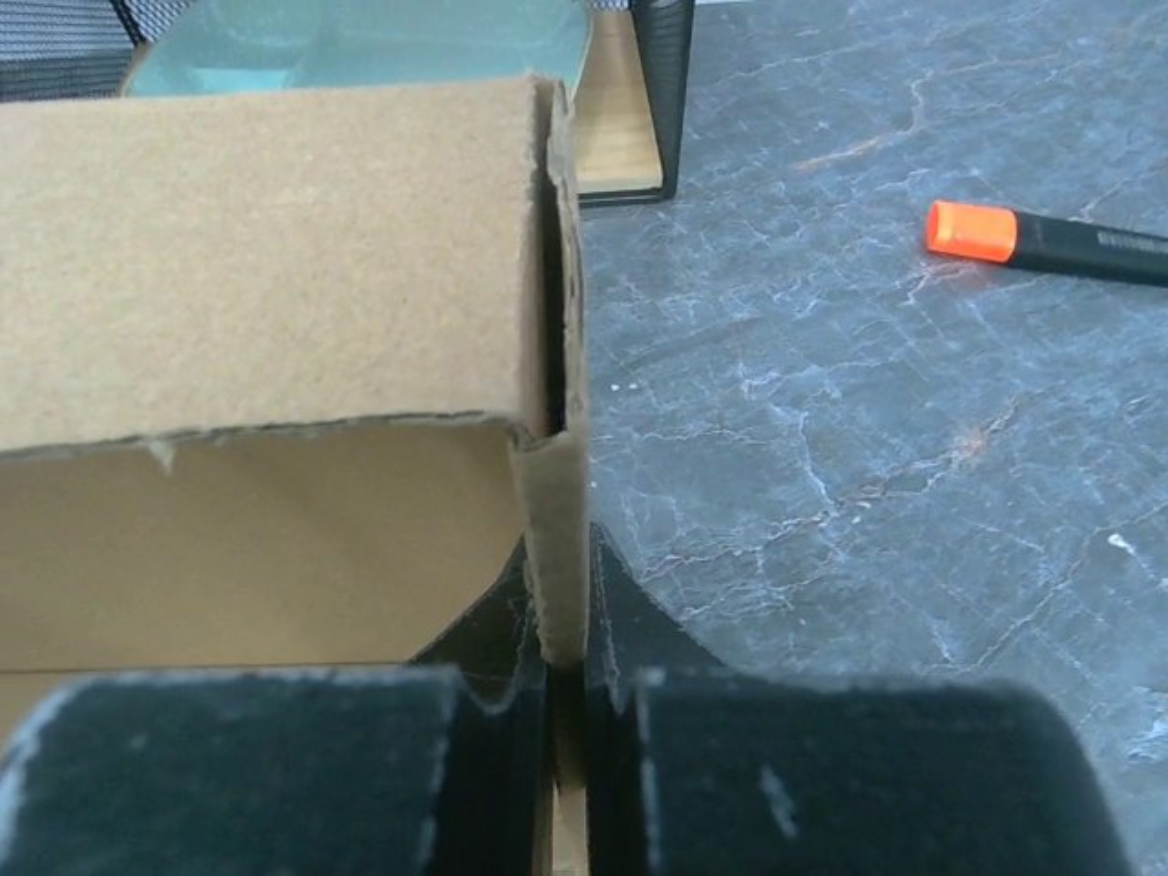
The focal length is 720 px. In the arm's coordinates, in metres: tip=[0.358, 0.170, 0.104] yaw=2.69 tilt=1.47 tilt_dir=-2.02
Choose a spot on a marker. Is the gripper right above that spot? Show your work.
Marker: pixel (999, 236)
Spot straight below the gripper: (571, 539)
Gap right in the picture: about 0.179 m
Gap up in the picture: about 0.174 m
Picture right, in the arm's axes = (cos(yaw), sin(yaw)) = (cos(2.69), sin(2.69)) = (-0.900, 0.436)
Picture up, in the arm's axes = (-sin(yaw), cos(yaw)) = (-0.436, -0.900)
Move = gap right * picture right + gap up * picture up = 0.179 * (-0.900, 0.436) + 0.174 * (-0.436, -0.900) = (-0.237, -0.079) m
New position = tip + move = (0.358, 0.170) + (-0.237, -0.079) = (0.121, 0.091) m
Distance to move = sqrt((-0.237)^2 + (-0.079)^2) = 0.250 m
Lined up (within 0.02 m)? 0.250 >= 0.02, so no
